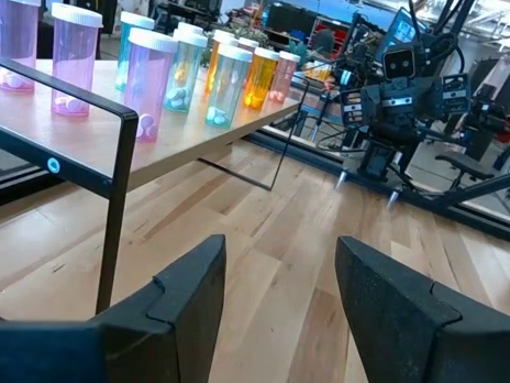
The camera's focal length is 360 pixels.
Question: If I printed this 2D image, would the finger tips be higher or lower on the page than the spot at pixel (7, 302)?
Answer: higher

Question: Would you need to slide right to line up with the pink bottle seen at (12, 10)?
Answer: no

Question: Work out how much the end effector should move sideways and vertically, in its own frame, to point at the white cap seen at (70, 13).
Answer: left by 11.2 cm, up by 8.1 cm

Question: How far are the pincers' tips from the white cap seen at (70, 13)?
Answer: approximately 18.3 cm

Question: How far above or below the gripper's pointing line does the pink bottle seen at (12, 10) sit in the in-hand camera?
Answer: up by 8.5 cm

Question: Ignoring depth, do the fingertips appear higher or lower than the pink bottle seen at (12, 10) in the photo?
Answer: lower

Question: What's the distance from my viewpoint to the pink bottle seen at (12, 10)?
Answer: approximately 21.1 cm

